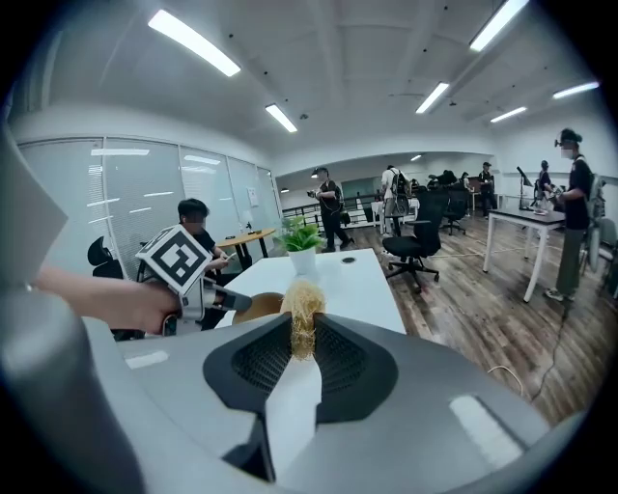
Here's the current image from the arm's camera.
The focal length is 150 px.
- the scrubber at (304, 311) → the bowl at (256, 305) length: 195 mm
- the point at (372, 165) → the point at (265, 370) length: 4887 mm
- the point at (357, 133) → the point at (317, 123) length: 1105 mm
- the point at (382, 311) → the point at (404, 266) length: 1549 mm
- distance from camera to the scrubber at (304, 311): 101 mm
